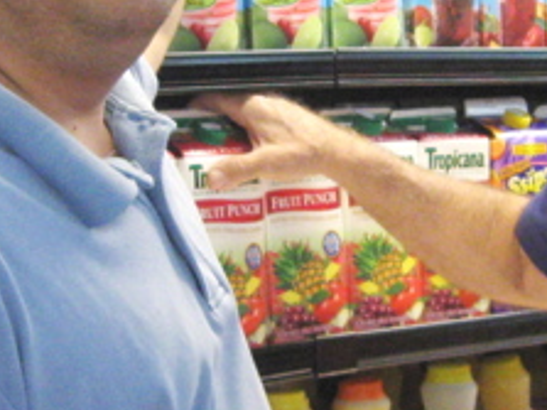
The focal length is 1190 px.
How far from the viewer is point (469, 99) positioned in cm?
232

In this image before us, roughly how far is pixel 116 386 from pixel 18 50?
344 mm

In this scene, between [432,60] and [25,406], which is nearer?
[25,406]

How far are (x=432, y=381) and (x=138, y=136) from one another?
1082 millimetres

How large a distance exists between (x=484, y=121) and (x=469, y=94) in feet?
0.83

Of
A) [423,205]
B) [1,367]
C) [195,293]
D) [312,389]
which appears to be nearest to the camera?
[1,367]

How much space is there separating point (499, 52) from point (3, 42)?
1.16m

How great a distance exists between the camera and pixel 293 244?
200 centimetres

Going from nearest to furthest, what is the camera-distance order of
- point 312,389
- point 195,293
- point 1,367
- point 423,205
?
point 1,367 < point 195,293 < point 423,205 < point 312,389

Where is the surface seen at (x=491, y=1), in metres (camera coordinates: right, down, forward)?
(0.39, -0.37, 2.11)

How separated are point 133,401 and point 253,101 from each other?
1032 millimetres

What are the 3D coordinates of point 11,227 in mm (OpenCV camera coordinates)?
(-205, 16, 978)

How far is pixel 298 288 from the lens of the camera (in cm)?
200

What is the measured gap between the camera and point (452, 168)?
2.09 metres

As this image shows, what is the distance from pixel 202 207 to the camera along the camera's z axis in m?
1.93

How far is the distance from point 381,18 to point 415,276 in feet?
1.49

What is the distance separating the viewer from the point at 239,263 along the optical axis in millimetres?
1948

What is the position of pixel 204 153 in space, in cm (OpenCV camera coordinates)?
(-11, -8, 193)

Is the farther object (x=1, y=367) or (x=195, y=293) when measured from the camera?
(x=195, y=293)

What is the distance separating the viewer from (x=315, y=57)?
6.36ft

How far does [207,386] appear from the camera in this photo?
3.59 ft

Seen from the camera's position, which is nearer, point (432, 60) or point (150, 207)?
point (150, 207)

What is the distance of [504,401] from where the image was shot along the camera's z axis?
7.45ft
